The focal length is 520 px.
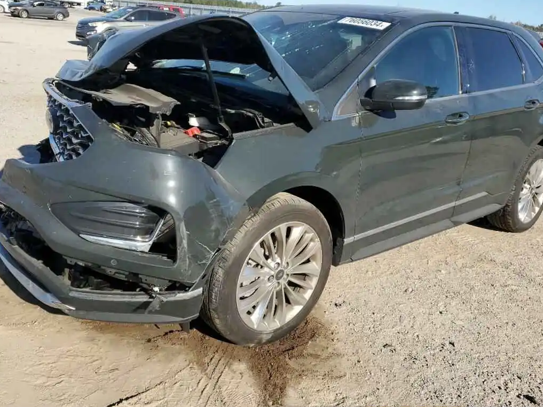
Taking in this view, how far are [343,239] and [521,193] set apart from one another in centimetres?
253

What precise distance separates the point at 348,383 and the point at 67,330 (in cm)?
165

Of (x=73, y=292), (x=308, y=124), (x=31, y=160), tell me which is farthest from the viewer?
(x=31, y=160)

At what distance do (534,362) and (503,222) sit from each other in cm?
210

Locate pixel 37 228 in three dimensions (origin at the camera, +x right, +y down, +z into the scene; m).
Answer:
(-1.11, 0.12, 2.47)

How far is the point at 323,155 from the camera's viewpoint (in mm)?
3041

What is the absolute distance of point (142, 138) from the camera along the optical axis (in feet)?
9.67

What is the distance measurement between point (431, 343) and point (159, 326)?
173cm

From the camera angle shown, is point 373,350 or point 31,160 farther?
point 31,160

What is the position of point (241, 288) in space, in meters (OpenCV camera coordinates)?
(-0.16, 0.47, 2.87)

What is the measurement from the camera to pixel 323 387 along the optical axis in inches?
113

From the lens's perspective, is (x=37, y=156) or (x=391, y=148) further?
(x=37, y=156)

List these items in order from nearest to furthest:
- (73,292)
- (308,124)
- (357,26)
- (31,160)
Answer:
(73,292) → (308,124) → (357,26) → (31,160)

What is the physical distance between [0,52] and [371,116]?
1621 centimetres

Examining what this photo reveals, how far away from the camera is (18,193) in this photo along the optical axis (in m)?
2.69

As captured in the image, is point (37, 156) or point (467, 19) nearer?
point (467, 19)

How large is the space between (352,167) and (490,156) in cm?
172

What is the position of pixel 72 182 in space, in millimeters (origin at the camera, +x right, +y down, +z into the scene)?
(-959, -103, 2509)

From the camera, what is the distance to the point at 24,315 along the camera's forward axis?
124 inches

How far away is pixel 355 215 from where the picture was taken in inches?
132

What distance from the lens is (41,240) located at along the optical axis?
2.82m

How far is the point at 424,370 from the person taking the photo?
3.09 meters

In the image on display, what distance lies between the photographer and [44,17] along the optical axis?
128ft
